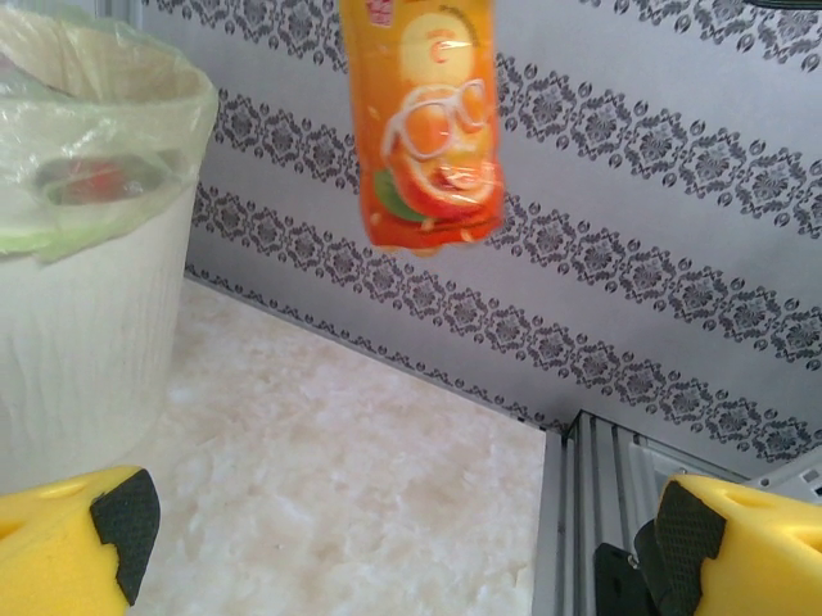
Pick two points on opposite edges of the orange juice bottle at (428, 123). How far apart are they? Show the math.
Real span ≈ 5.8 cm
Opposite edges: (355, 128), (498, 120)
Apparent span = √((498 − 355)² + (128 − 120)²) = 143 px
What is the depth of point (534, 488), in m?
0.531
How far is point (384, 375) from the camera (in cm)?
62.5
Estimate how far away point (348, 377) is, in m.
0.601
